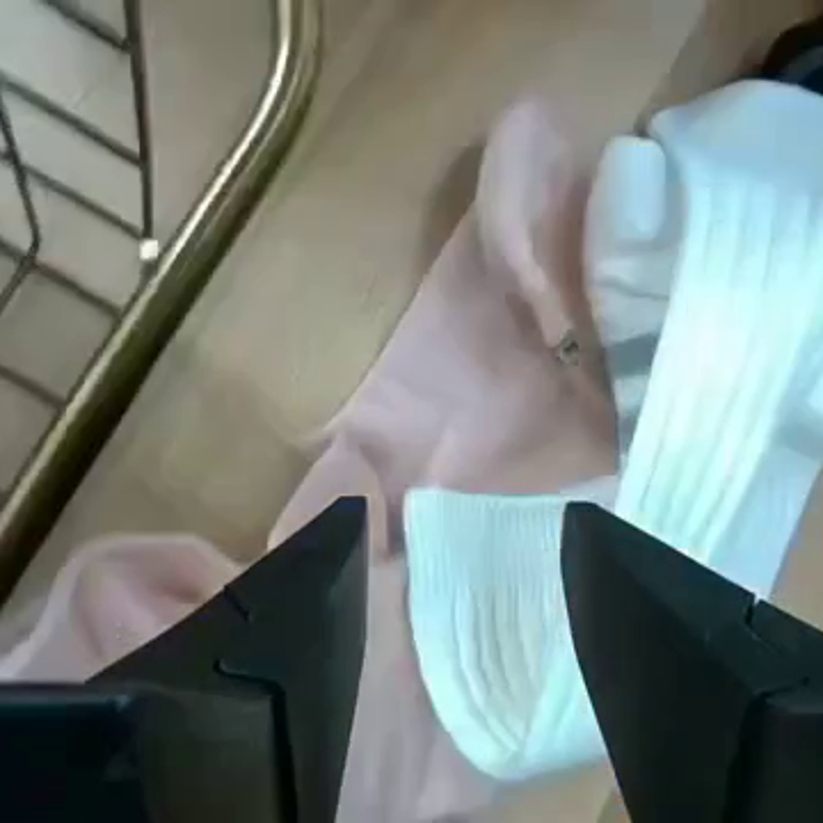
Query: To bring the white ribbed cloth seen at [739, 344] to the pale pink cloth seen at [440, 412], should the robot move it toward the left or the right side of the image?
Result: left
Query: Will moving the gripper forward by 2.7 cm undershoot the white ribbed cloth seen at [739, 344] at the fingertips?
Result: Yes.
